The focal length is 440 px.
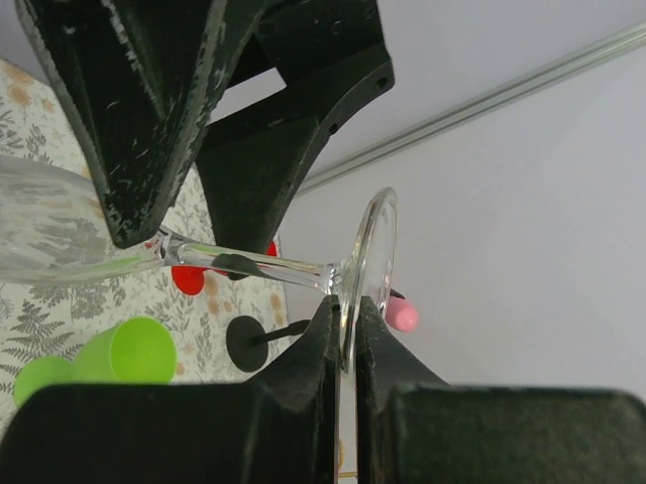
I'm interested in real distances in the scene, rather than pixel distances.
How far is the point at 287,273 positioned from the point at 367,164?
0.885 m

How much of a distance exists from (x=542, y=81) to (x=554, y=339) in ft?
1.643

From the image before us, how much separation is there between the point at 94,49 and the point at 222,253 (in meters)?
0.076

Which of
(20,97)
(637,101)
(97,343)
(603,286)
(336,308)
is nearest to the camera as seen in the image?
(336,308)

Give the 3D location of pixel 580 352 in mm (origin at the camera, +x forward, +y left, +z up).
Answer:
(689, -426, -183)

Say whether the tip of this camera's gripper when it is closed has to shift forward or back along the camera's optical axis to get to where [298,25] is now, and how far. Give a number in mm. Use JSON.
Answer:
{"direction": "forward", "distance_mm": 27}

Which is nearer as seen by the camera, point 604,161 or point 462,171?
point 604,161

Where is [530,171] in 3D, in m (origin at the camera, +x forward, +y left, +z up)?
(0.816, -0.400, 0.135)

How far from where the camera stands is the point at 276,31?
6.89 inches

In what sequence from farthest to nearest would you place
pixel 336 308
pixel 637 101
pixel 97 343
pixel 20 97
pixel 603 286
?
pixel 637 101 → pixel 603 286 → pixel 20 97 → pixel 97 343 → pixel 336 308

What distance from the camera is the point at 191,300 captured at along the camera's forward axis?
0.774 m

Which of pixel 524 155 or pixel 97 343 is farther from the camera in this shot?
pixel 524 155

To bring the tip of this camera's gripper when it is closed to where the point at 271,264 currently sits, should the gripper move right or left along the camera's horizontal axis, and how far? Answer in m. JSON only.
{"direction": "left", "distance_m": 0.027}

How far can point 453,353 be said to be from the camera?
0.794 m

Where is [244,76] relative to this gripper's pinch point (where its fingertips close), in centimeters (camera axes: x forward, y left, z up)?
(5.5, 4.4, 9.6)

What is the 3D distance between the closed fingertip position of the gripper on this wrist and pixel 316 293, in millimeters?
852

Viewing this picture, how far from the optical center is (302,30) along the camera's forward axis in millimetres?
178

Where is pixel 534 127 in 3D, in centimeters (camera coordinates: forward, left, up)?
(83.5, -41.8, 22.6)

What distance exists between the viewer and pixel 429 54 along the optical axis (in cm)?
77.2

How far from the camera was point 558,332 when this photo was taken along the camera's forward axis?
71.4 centimetres

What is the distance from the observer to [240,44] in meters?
0.129

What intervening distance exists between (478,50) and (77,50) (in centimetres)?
79.3

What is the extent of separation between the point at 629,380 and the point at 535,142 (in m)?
0.454

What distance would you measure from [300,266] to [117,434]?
125mm

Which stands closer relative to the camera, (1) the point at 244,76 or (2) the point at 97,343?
(1) the point at 244,76

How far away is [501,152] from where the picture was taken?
0.855 meters

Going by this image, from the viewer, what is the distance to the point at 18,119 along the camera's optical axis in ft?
2.023
